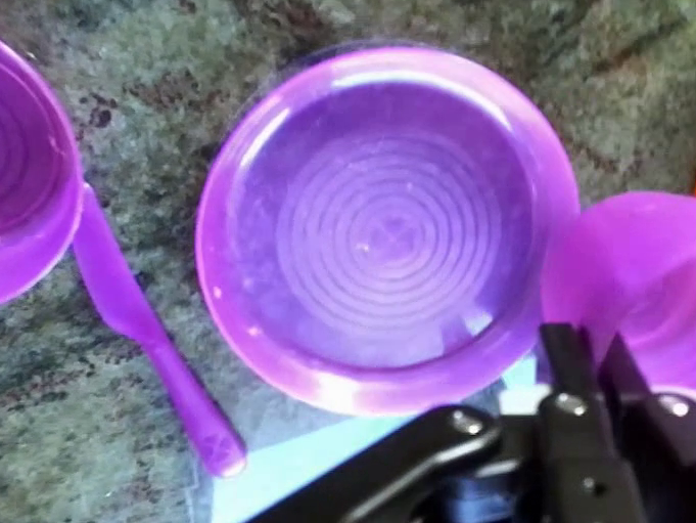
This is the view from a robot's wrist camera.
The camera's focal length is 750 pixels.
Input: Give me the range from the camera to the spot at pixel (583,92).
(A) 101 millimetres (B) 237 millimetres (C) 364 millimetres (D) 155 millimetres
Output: (C)
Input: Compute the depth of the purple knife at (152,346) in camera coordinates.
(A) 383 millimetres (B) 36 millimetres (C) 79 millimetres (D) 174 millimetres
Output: (A)
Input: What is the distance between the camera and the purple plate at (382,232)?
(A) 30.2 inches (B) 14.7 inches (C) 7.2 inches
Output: (B)
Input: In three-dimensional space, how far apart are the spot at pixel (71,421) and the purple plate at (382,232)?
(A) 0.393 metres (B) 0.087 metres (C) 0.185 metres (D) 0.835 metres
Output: (C)
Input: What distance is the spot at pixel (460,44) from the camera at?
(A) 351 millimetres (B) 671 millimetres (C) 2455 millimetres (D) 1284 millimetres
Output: (A)
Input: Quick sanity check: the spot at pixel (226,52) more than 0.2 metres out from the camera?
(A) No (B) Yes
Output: (B)
